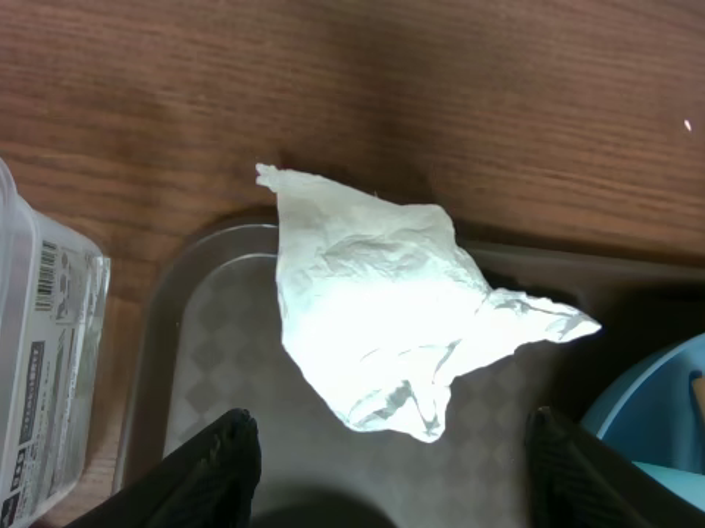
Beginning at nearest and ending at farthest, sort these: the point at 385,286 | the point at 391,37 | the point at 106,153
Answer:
the point at 385,286
the point at 106,153
the point at 391,37

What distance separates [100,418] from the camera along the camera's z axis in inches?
8.24

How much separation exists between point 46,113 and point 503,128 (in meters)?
0.218

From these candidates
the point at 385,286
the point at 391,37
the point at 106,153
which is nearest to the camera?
the point at 385,286

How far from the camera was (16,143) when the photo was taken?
0.730 ft

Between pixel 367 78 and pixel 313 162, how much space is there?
0.053m

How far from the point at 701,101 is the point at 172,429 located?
1.070 feet

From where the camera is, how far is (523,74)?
250 mm

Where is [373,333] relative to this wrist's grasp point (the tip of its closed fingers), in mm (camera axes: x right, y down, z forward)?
(3, -4, 111)

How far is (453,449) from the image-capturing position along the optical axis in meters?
0.218

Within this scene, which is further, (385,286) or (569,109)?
(569,109)

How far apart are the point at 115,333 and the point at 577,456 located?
19.9cm

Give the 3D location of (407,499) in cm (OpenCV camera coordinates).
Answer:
(2.5, 10.7, 21.4)

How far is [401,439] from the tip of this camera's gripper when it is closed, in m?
0.132

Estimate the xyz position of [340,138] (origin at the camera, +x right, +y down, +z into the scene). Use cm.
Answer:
(-0.6, -6.2, 23.7)

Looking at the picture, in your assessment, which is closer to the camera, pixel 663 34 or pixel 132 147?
pixel 132 147

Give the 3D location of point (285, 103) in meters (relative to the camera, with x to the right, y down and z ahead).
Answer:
(-0.032, -0.079, 0.237)

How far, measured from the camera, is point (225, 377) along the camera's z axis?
0.702 feet

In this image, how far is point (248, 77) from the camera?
0.237 meters

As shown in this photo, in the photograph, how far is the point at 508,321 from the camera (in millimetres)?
207

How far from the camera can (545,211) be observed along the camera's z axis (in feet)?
0.789

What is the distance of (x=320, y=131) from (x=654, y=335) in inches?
7.88

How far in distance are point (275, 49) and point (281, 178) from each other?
0.087m

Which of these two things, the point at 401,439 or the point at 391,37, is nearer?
the point at 401,439

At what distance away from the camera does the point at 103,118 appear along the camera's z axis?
22.8 centimetres

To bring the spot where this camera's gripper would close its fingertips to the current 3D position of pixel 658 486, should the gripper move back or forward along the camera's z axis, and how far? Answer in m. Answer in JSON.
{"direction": "back", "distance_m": 0.033}

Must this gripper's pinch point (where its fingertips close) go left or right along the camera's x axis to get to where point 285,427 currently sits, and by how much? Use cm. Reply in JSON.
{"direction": "left", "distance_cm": 3.6}
